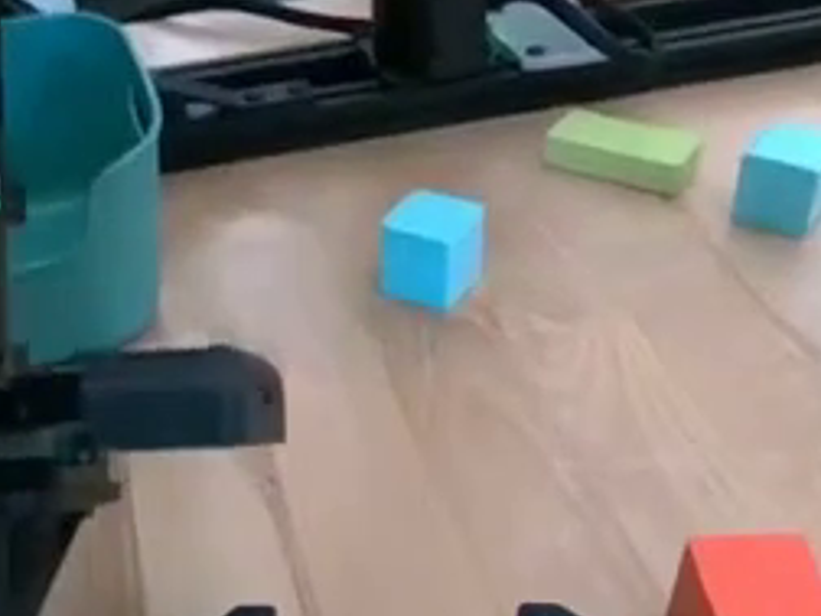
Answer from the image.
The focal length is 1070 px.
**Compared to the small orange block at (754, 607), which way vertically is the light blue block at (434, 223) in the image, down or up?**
Up.

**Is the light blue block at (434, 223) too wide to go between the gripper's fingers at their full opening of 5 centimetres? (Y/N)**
N.

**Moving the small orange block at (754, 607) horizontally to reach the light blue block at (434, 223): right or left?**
Left.

